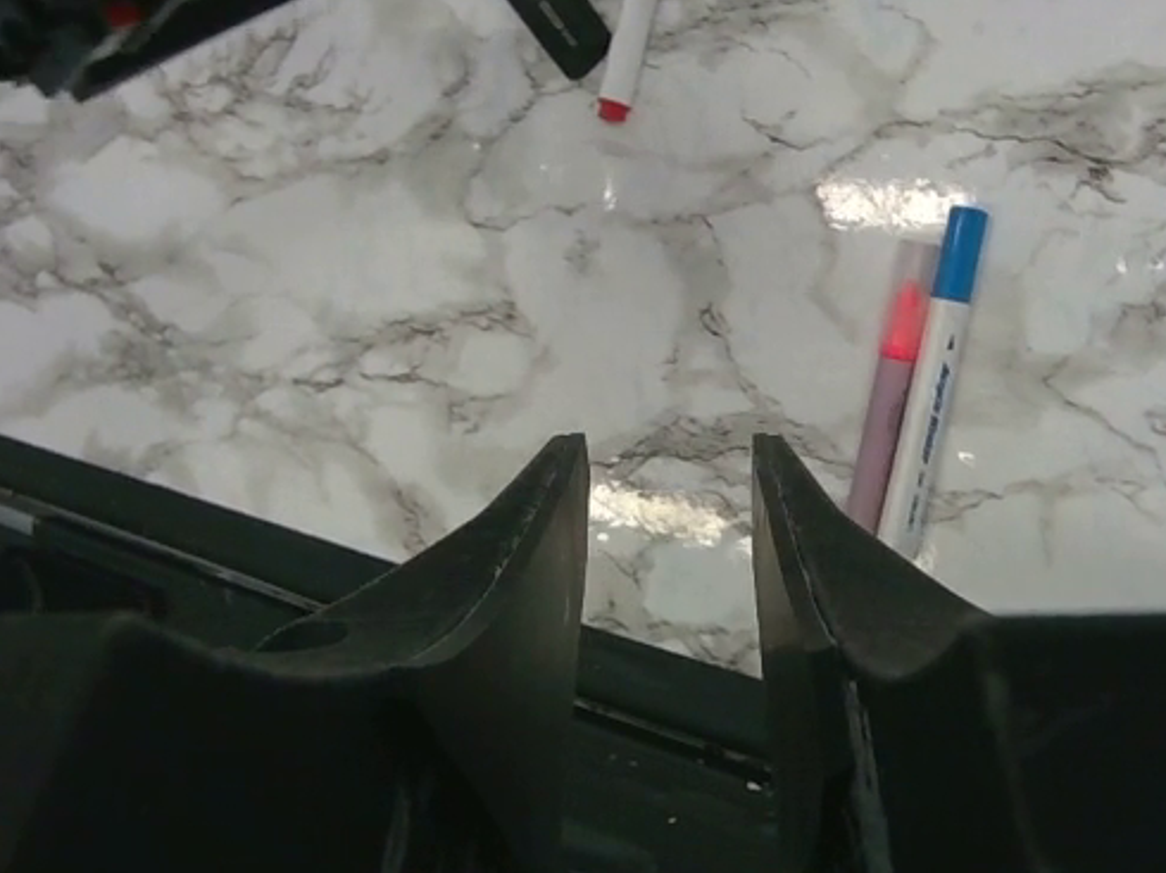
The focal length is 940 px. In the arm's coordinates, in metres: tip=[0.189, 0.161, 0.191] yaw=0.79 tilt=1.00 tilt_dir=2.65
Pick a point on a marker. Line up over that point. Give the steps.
Marker: pixel (624, 58)
Going straight down, the gripper lands at: (910, 426)
Offset right in the image ≈ -0.100 m
Offset up in the image ≈ 0.137 m
Image right, in the arm's axes = (cos(yaw), sin(yaw)) = (cos(0.79), sin(0.79)) = (0.704, 0.710)
Image up, in the arm's axes = (-sin(yaw), cos(yaw)) = (-0.710, 0.704)
Move = offset right · image right + offset up · image up = -0.100 · (0.704, 0.710) + 0.137 · (-0.710, 0.704) = (-0.168, 0.025) m
Goal = tip + move = (0.189, 0.161) + (-0.168, 0.025) = (0.021, 0.186) m
Length of the move = √((-0.168)² + 0.025²) = 0.170 m
Lined up already (within 0.02 m)? 0.170 ≥ 0.02, so no
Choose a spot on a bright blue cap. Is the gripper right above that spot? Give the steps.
Bright blue cap: pixel (969, 222)
Going straight down, the gripper lands at: (910, 426)
Offset right in the image ≈ 0.022 m
Offset up in the image ≈ 0.064 m
Image right, in the arm's axes = (cos(yaw), sin(yaw)) = (cos(0.79), sin(0.79)) = (0.704, 0.710)
Image up, in the arm's axes = (-sin(yaw), cos(yaw)) = (-0.710, 0.704)
Move = offset right · image right + offset up · image up = 0.022 · (0.704, 0.710) + 0.064 · (-0.710, 0.704) = (-0.030, 0.061) m
Goal = tip + move = (0.189, 0.161) + (-0.030, 0.061) = (0.159, 0.222) m
Length of the move = √((-0.030)² + 0.061²) = 0.068 m
Lined up (within 0.02 m)? 0.068 ≥ 0.02, so no
